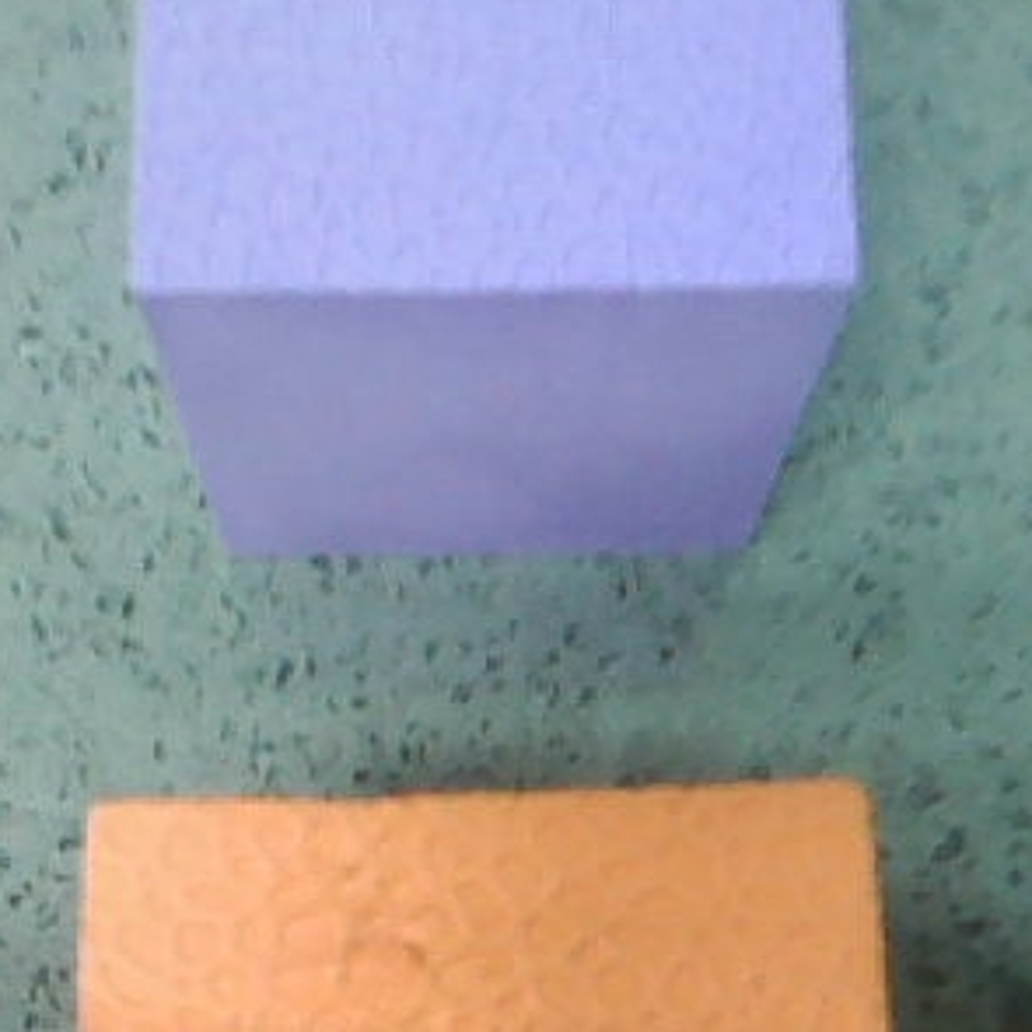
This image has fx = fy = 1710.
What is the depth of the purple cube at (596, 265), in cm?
14.2
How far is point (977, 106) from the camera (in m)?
0.215
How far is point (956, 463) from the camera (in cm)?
20.3
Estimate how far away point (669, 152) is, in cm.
14.5
